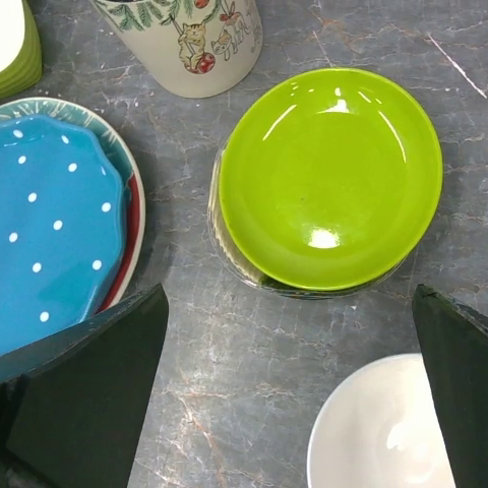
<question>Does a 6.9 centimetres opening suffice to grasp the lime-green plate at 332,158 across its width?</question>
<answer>No.</answer>
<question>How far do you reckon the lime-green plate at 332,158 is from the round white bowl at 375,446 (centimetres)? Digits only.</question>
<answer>18.9</answer>
